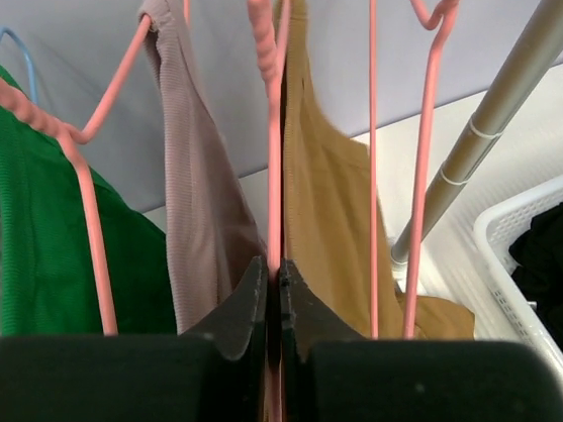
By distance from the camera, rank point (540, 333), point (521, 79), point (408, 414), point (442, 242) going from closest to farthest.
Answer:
1. point (408, 414)
2. point (521, 79)
3. point (540, 333)
4. point (442, 242)

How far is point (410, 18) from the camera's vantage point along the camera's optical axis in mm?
447

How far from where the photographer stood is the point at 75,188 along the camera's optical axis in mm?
263

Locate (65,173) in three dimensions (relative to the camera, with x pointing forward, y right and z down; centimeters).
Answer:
(25.6, -14.1, -2.5)

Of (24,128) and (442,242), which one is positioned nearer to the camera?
(24,128)

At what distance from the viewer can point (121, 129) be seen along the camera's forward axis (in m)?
0.427

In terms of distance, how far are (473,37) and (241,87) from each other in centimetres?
32.5

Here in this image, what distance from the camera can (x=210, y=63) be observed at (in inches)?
15.55

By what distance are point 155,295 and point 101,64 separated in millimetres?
209

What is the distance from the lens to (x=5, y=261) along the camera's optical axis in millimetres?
179

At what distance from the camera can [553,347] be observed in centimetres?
38.3

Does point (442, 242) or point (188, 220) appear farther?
point (442, 242)

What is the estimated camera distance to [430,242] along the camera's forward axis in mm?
544

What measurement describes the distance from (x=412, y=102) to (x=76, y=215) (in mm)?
515

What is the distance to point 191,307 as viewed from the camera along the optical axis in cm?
19.9

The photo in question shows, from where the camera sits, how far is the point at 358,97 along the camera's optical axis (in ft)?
1.770

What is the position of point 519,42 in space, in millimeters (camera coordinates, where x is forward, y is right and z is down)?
(189, 115, -82)

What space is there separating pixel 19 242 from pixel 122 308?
10.8cm

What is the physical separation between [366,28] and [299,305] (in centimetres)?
41.7

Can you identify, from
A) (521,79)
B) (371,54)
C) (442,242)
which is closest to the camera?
(521,79)

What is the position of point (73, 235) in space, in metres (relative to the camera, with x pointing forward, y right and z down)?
(0.238, -0.127, 0.015)

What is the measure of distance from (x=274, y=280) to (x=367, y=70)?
0.442 meters

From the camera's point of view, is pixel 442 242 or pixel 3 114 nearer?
pixel 3 114
